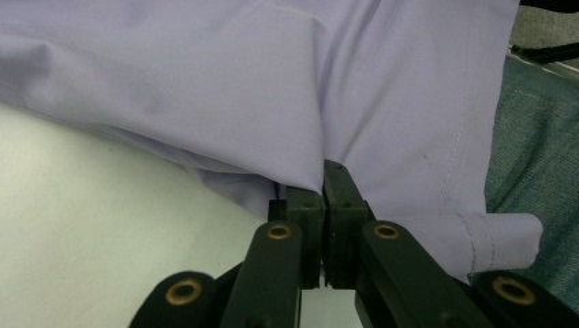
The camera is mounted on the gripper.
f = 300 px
**I'd like to know the distance between the lilac fabric at 383,115 and point 246,112.
A) 34 millimetres B) 59 millimetres**
B

**Is the lilac fabric at 383,115 or is point 406,23 the farther one from the camera?
A) point 406,23 B) the lilac fabric at 383,115**
A

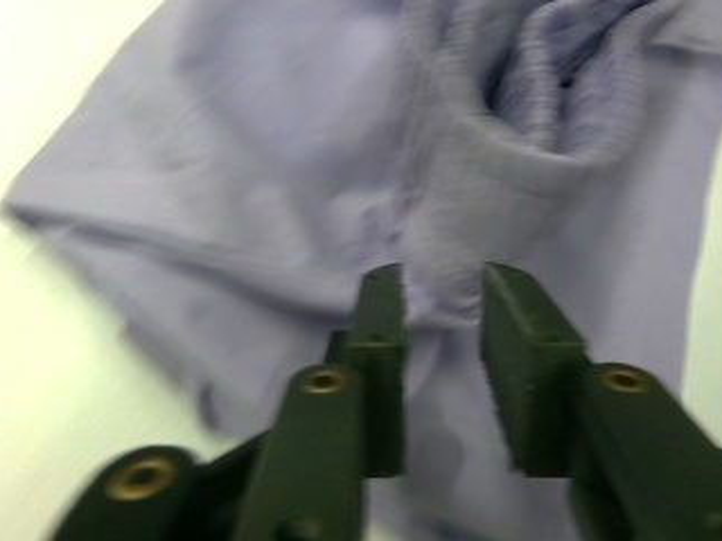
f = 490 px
**I'd like to know the distance between point 456,253 and the waistband at 438,264.**
6 millimetres

**Is point 287,422 or is point 456,253 the farther one from the camera?
A) point 287,422 B) point 456,253**
B

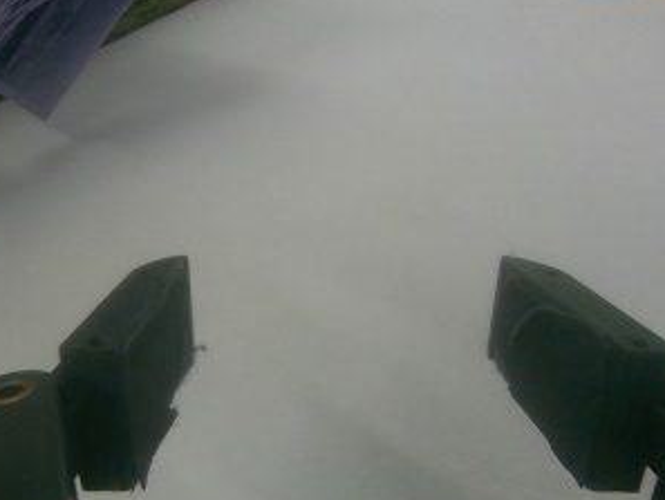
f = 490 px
**I'd like to know the distance between point 504,95 and point 182,202.
A) 95 millimetres B) 133 millimetres C) 186 millimetres D) 67 millimetres**
C

**Is point 433,137 or is point 648,32 the farther one from the camera?
A) point 433,137 B) point 648,32**
B

